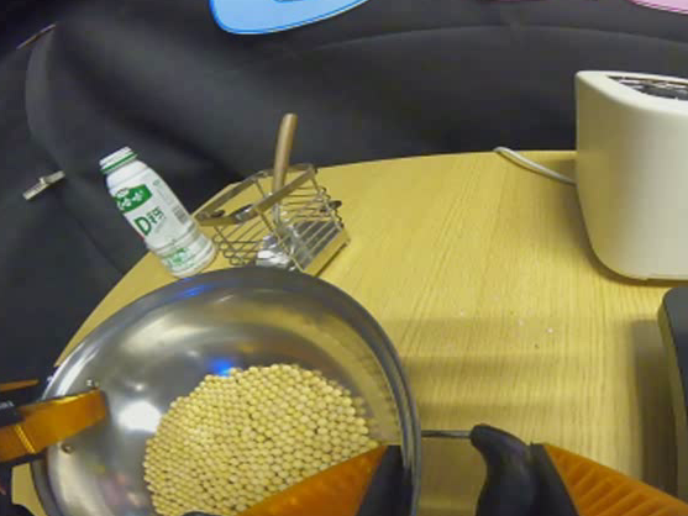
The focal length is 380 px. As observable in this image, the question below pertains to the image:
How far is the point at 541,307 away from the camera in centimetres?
22.4

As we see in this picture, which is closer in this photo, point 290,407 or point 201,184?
point 290,407

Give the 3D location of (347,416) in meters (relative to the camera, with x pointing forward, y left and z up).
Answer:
(0.186, 0.002, -0.095)

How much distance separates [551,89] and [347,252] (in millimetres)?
418

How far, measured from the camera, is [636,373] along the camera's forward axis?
0.154 metres

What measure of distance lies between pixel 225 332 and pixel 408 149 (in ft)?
1.652

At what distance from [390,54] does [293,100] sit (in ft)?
0.634

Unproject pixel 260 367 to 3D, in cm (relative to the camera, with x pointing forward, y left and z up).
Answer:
(23.9, 6.1, -7.9)

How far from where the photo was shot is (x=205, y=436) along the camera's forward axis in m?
0.209

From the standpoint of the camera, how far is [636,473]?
0.108 meters

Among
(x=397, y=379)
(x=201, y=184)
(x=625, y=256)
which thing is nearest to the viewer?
(x=397, y=379)

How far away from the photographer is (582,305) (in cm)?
21.1

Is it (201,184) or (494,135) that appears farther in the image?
(201,184)

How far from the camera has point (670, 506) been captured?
0.148 ft

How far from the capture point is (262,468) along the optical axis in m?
0.177

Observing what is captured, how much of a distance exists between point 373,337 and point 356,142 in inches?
21.91

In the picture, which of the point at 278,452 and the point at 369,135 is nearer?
the point at 278,452

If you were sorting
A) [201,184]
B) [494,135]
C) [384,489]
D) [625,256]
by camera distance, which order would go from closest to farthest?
[384,489]
[625,256]
[494,135]
[201,184]

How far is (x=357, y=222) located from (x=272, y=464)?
0.291 meters

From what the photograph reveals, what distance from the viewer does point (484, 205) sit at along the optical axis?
35.0 centimetres

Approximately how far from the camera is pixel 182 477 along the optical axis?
0.606ft

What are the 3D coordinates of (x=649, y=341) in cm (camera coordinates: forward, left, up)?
(16.6, -18.3, -5.1)
